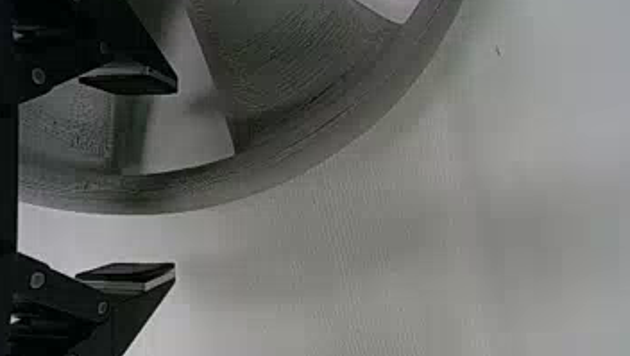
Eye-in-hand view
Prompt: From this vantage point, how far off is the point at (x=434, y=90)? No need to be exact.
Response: 19 centimeters

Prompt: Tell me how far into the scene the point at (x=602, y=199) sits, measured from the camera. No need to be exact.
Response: 18 centimeters

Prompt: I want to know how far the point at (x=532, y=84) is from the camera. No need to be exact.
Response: 19 centimeters

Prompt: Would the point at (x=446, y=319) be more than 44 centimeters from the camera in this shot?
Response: No

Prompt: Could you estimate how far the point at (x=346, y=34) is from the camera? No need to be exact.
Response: 18 centimeters

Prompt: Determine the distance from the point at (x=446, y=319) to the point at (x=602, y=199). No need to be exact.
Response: 10 centimeters

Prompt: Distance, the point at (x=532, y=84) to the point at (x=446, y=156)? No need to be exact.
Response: 6 centimeters

